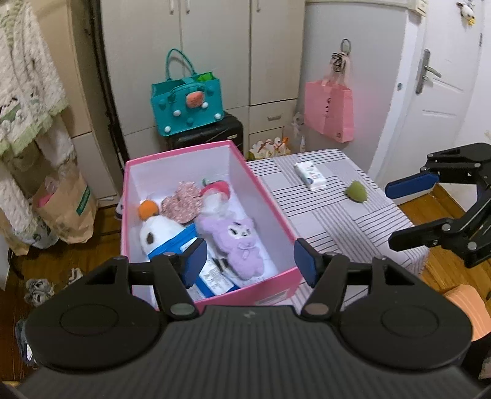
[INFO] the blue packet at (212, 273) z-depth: 30.5cm
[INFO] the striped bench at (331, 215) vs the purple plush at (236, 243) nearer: the purple plush
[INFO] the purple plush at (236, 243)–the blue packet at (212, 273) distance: 5.9cm
